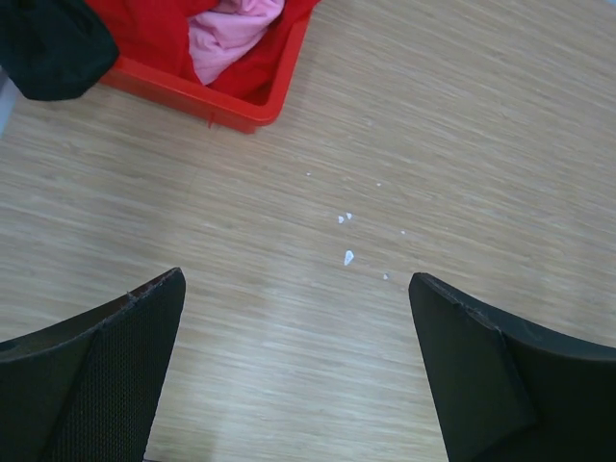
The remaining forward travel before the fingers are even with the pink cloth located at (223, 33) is twenty-eight centimetres.
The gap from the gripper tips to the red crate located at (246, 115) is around twenty-one centimetres.
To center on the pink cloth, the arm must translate left.
